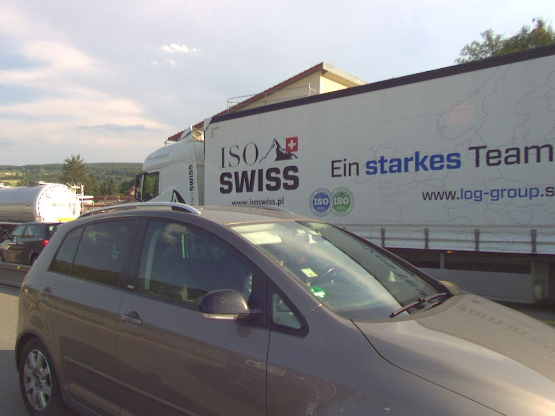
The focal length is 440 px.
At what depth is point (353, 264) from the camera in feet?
10.7

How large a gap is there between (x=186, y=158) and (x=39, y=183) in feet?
38.7

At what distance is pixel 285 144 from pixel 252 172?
1.05m

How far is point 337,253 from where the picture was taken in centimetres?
328

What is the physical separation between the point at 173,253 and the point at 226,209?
0.59 m

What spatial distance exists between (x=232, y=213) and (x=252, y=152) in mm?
7199

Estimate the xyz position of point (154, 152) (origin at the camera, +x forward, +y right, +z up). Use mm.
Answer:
(12543, -3592, 1602)

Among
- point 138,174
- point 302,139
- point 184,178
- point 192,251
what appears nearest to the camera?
point 192,251

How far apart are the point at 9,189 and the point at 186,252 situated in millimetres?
21502

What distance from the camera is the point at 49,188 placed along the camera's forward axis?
1819 centimetres

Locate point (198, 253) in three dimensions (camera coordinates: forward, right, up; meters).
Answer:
(3.25, -0.59, -0.33)

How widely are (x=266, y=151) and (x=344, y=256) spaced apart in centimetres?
700

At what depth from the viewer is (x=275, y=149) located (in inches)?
391

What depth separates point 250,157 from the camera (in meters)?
10.3

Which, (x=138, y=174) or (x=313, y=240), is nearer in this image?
(x=313, y=240)

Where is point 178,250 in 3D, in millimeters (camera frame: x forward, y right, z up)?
(3466, -798, -337)

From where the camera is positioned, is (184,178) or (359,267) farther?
(184,178)

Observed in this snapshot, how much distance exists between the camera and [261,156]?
33.2 feet

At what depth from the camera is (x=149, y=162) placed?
41.3 ft

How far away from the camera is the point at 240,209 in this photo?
3.69 m

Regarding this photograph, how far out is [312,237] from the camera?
3.33m

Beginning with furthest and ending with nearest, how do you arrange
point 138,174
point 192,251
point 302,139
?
1. point 138,174
2. point 302,139
3. point 192,251
